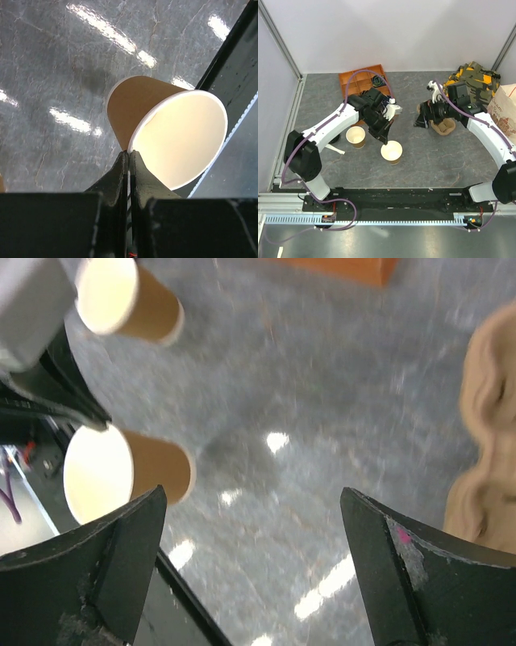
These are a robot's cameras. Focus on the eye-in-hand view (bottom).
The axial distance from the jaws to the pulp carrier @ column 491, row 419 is 9.5 cm.
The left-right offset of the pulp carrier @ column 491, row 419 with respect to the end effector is 18.6 cm to the right.
